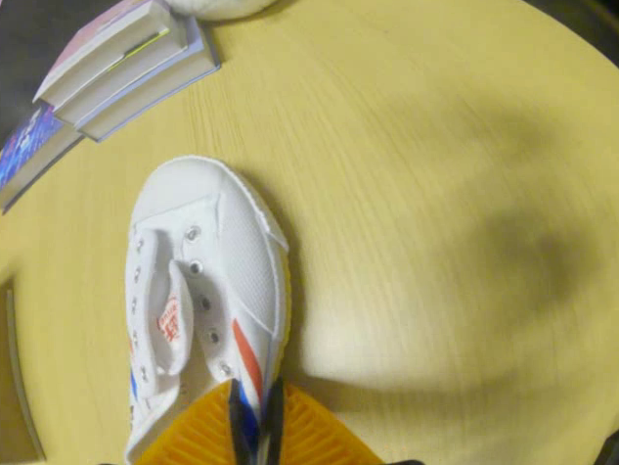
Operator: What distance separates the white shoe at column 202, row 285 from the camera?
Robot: about 15.5 centimeters
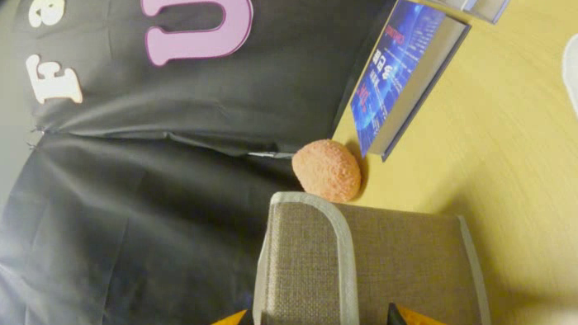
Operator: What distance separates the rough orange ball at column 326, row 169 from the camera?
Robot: about 47.2 centimeters
